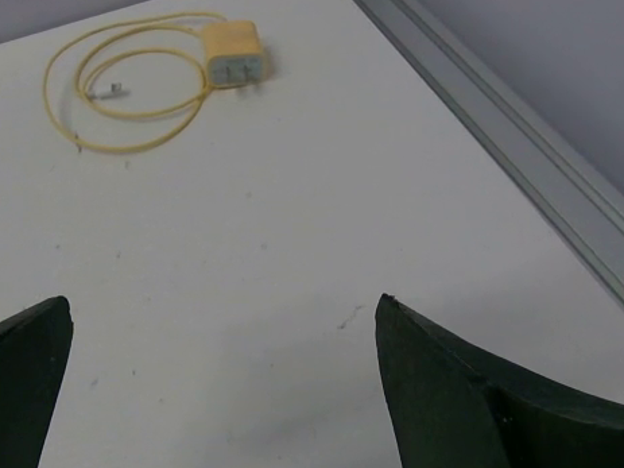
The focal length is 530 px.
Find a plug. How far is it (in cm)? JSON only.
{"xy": [235, 54], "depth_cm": 36.7}
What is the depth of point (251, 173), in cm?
33.4
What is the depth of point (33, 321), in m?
0.126
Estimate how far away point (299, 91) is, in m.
0.376
